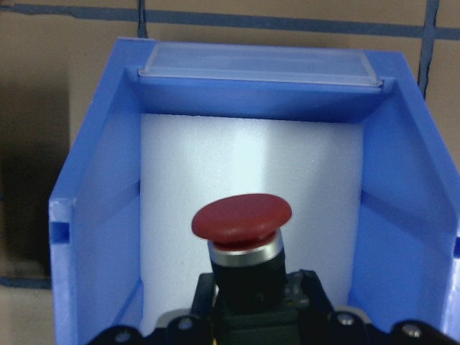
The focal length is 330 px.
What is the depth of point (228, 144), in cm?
25.8
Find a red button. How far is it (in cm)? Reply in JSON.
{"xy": [238, 222], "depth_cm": 12.9}
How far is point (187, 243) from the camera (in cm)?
26.8
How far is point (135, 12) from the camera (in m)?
0.276
